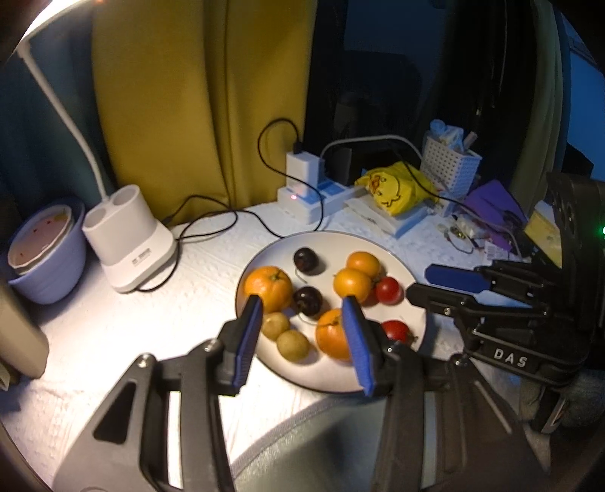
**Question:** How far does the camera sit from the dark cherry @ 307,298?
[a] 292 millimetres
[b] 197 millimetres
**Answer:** b

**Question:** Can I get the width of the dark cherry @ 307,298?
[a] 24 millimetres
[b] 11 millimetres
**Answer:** a

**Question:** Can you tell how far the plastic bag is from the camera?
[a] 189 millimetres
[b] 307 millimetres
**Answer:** b

